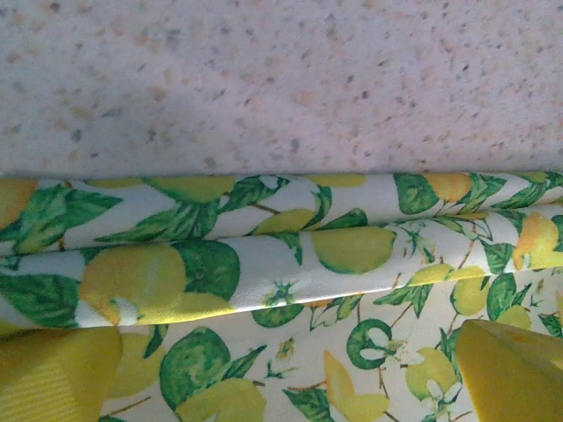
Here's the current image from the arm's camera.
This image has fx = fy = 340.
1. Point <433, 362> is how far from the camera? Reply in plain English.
Point <433, 362> has a depth from the camera of 0.137 m.
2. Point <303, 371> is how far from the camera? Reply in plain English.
Point <303, 371> has a depth from the camera of 0.116 m.
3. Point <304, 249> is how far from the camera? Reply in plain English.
Point <304, 249> has a depth from the camera of 0.096 m.
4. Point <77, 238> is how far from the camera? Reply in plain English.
Point <77, 238> has a depth from the camera of 0.079 m.
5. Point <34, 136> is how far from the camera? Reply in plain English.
Point <34, 136> has a depth from the camera of 0.081 m.
